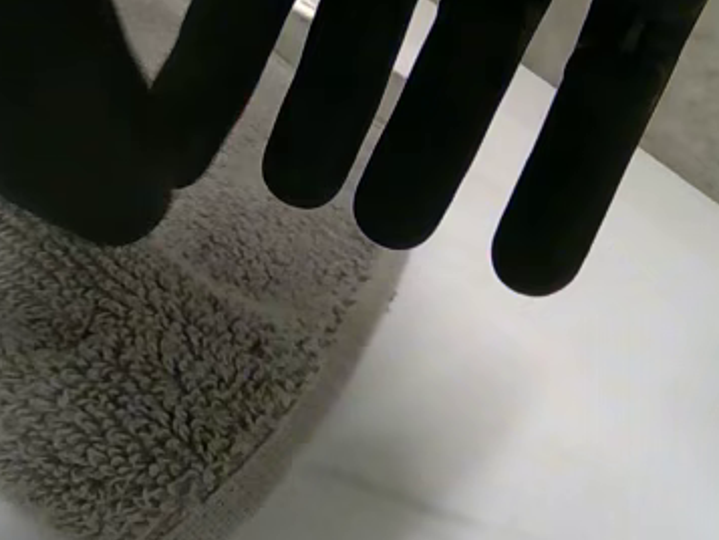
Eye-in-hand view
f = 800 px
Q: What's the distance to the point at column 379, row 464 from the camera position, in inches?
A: Somewhere near 7.5 inches.
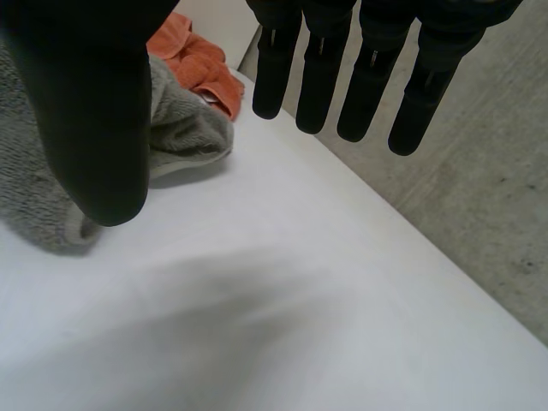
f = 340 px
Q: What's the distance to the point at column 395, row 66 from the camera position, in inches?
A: Somewhere near 25.3 inches.
